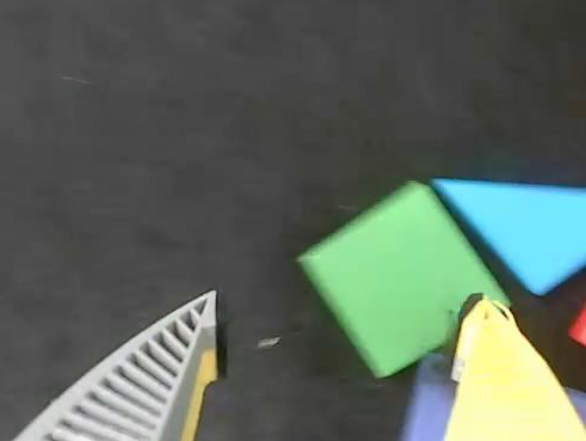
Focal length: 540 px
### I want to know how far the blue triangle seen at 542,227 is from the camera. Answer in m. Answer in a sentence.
In camera coordinates, the blue triangle seen at 542,227 has a depth of 0.142 m.

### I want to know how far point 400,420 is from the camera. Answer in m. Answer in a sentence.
In camera coordinates, point 400,420 has a depth of 0.149 m.

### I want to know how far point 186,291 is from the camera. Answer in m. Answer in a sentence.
In camera coordinates, point 186,291 has a depth of 0.161 m.

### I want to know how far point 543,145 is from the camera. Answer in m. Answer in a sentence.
In camera coordinates, point 543,145 has a depth of 0.149 m.

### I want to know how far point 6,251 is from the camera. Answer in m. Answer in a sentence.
In camera coordinates, point 6,251 has a depth of 0.171 m.

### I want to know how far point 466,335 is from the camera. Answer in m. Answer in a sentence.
In camera coordinates, point 466,335 has a depth of 0.119 m.

